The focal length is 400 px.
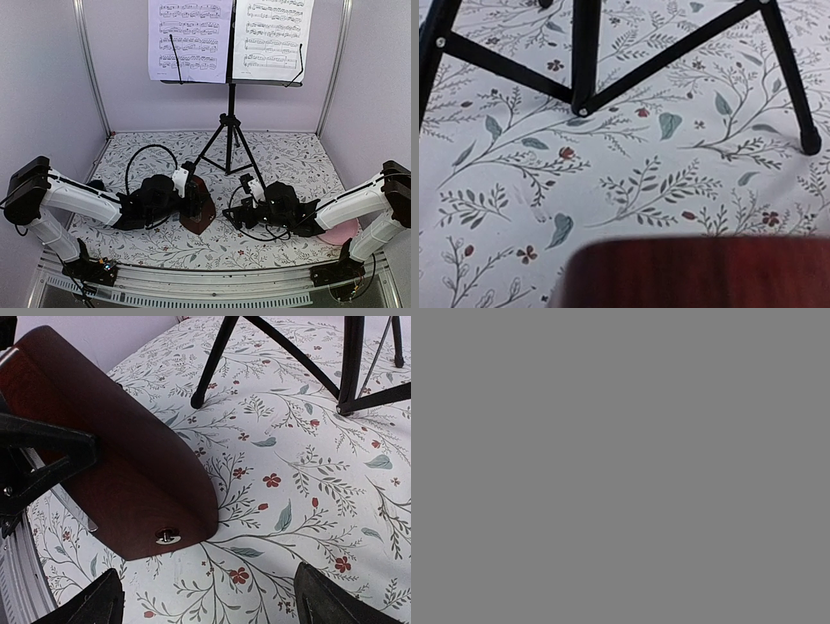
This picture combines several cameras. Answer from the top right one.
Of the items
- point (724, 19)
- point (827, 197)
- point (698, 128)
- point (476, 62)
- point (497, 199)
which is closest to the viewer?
point (476, 62)

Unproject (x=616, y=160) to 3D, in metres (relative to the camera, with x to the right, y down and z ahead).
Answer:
(-0.006, 0.005, 0.299)

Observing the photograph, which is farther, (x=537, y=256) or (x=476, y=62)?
(x=537, y=256)

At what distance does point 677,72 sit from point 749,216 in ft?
0.551

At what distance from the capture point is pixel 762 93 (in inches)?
14.65

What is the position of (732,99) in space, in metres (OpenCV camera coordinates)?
(0.101, -0.052, 0.361)

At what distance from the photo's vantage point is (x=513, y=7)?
1.428ft

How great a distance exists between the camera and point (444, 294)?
21.6cm

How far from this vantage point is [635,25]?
0.431 metres

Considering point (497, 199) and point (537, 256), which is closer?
point (537, 256)

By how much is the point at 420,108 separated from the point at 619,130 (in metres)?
0.177

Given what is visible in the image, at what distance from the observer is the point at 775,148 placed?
0.321 m

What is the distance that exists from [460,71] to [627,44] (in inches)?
6.75

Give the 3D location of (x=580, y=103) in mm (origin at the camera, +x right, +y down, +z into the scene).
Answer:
(-34, -38, 298)

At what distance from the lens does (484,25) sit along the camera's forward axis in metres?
0.405

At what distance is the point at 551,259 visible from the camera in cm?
24.0

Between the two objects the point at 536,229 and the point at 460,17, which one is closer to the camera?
the point at 536,229

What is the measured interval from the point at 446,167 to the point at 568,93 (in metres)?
0.110

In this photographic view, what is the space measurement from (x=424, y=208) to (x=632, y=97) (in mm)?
196

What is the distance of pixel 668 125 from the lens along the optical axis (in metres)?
0.327

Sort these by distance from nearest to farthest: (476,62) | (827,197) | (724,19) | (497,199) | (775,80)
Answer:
(476,62), (724,19), (497,199), (827,197), (775,80)

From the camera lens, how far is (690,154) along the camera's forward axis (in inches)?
12.15

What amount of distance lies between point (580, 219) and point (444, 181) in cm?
10.6
